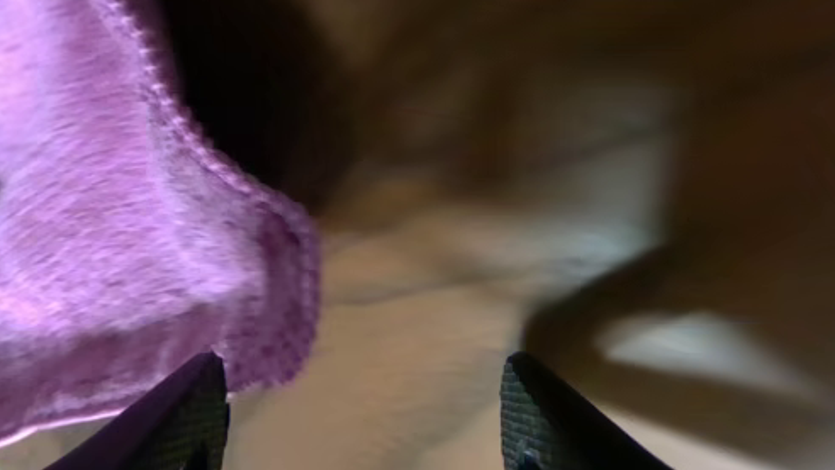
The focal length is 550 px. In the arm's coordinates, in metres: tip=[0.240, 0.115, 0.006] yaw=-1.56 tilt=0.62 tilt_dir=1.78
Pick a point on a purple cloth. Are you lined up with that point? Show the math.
Purple cloth: pixel (128, 260)
Spot straight below the gripper: (414, 329)
Gap right in the image ~ -0.081 m
Gap up in the image ~ -0.013 m (measured in the arm's xy plane; from this camera angle, the point appears above the landing spot)
Image right, in the arm's axes = (cos(yaw), sin(yaw)) = (cos(-1.56), sin(-1.56)) = (0.011, -1.000)
Image up, in the arm's axes = (-sin(yaw), cos(yaw)) = (1.000, 0.011)
Move = gap right * image right + gap up * image up = -0.081 * (0.011, -1.000) + (-0.013) * (1.000, 0.011) = (-0.014, 0.081) m
Goal = tip + move = (0.240, 0.115) + (-0.014, 0.081) = (0.226, 0.196) m
Length of the move = sqrt((-0.014)**2 + 0.081**2) = 0.082 m
Lined up (within 0.02 m)? 0.082 >= 0.02, so no
